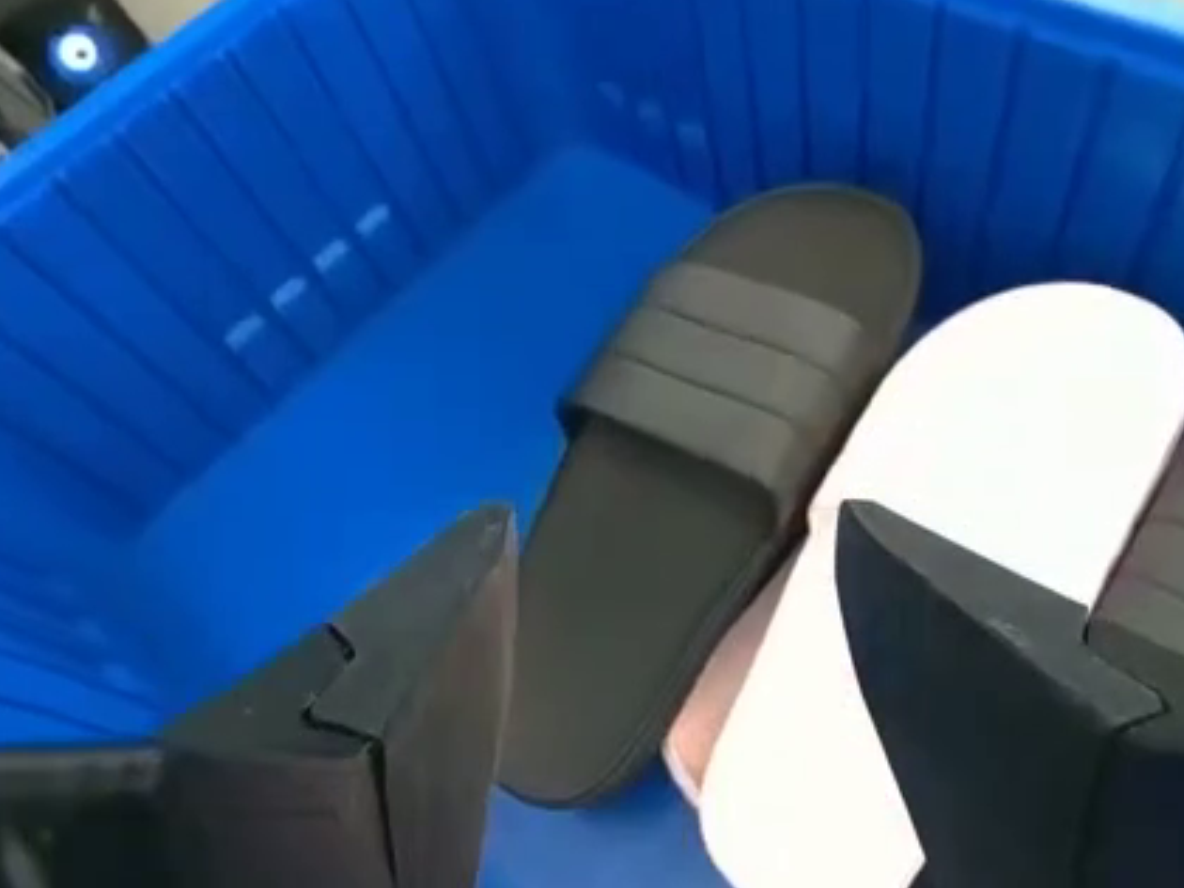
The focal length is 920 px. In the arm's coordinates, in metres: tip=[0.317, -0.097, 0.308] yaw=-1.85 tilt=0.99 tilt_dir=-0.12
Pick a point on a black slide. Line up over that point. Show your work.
Black slide: pixel (723, 390)
Where the gripper would land: (820, 848)
Gap right in the picture: about -0.014 m
Gap up in the picture: about 0.149 m
Picture right, in the arm's axes = (cos(yaw), sin(yaw)) = (cos(-1.85), sin(-1.85)) = (-0.276, -0.961)
Picture up, in the arm's axes = (-sin(yaw), cos(yaw)) = (0.961, -0.276)
Move = gap right * picture right + gap up * picture up = -0.014 * (-0.276, -0.961) + 0.149 * (0.961, -0.276) = (0.147, -0.028) m
Target = tip + move = (0.317, -0.097) + (0.147, -0.028) = (0.464, -0.125) m
Length of the move = sqrt(0.147^2 + (-0.028)^2) = 0.150 m
Lined up before the move (within 0.02 m)? 0.150 >= 0.02, so no
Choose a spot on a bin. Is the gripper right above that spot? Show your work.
Bin: pixel (210, 353)
Where the gripper would land: (820, 848)
Gap right in the picture: about -0.286 m
Gap up in the picture: about 0.245 m
Picture right, in the arm's axes = (cos(yaw), sin(yaw)) = (cos(-1.85), sin(-1.85)) = (-0.276, -0.961)
Picture up, in the arm's axes = (-sin(yaw), cos(yaw)) = (0.961, -0.276)
Move = gap right * picture right + gap up * picture up = -0.286 * (-0.276, -0.961) + 0.245 * (0.961, -0.276) = (0.314, 0.207) m
Target = tip + move = (0.317, -0.097) + (0.314, 0.207) = (0.631, 0.110) m
Length of the move = sqrt(0.314^2 + 0.207^2) = 0.376 m
Lined up (within 0.02 m)? 0.376 >= 0.02, so no
